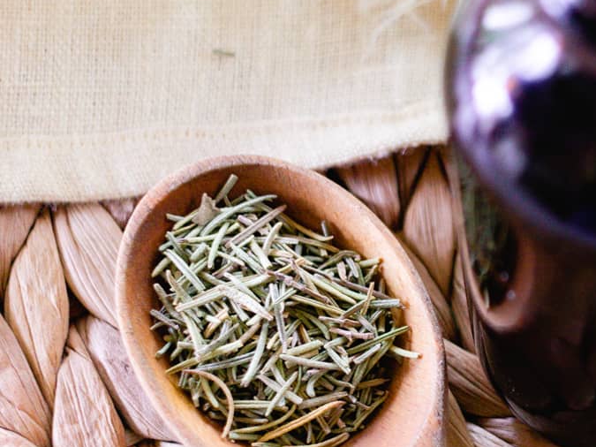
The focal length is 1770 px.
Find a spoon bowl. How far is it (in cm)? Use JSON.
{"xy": [350, 234], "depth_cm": 34.9}
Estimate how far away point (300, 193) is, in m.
0.35
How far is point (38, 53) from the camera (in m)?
0.37
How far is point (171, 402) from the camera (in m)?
0.33
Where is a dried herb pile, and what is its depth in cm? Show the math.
Pixel: (274, 324)
Endpoints: (184, 215), (358, 428)
Span in the image = √((358 − 184)² + (428 − 215)²) = 275 px
Actual span ≈ 5.1 cm
Depth = focal length × actual span / span in the image = 1770 × 5.1 / 275 = 32.8 cm
